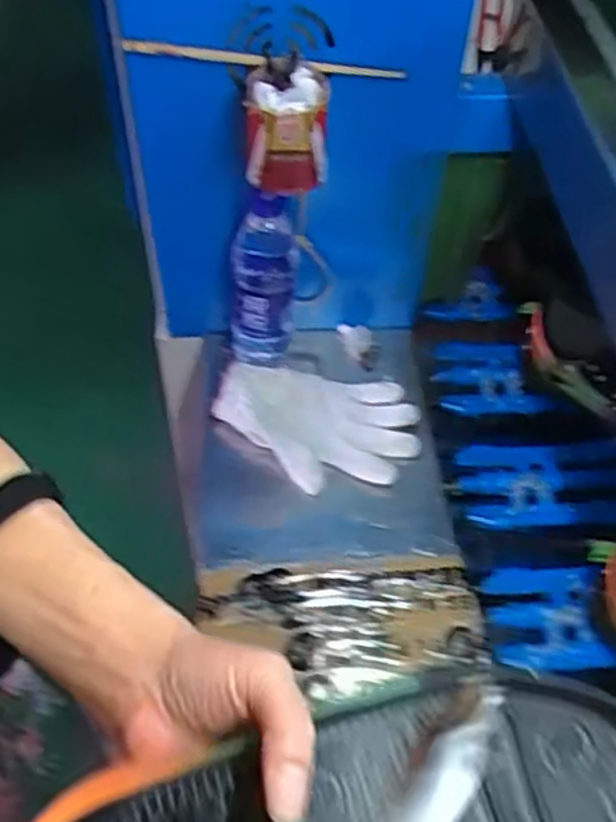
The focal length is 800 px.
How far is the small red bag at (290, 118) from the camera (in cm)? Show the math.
Endpoints: (287, 57), (281, 196)
True size ≈ 11.6 cm
Apparent size = √((287 - 281)² + (196 - 57)²) = 139 px
Distance from the camera = focal length · true size / apparent size = 800 · 11.6 / 139 = 66.8 cm
